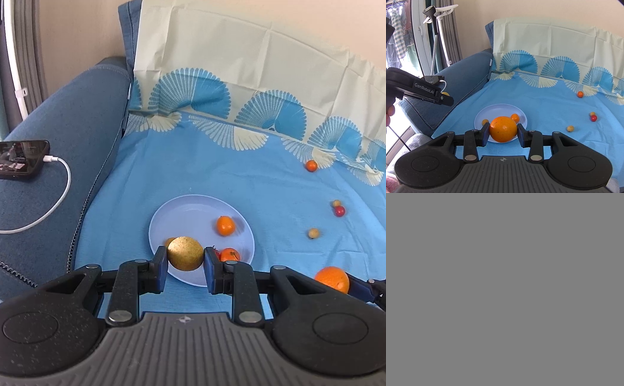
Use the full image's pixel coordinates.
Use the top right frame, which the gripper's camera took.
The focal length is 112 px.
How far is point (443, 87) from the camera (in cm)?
40.6
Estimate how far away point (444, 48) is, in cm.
75.5
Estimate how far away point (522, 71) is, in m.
0.722
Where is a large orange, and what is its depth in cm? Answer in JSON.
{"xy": [503, 129], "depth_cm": 11.5}
